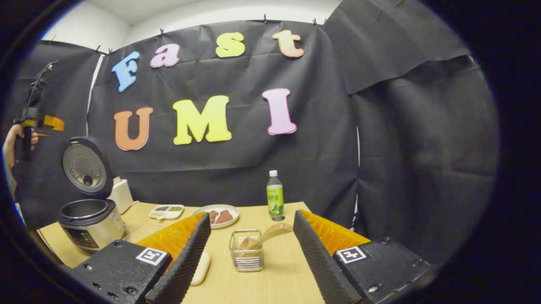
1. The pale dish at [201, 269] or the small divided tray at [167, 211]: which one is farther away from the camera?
the small divided tray
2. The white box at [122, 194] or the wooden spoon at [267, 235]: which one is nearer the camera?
the wooden spoon
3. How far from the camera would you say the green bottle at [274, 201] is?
635 mm
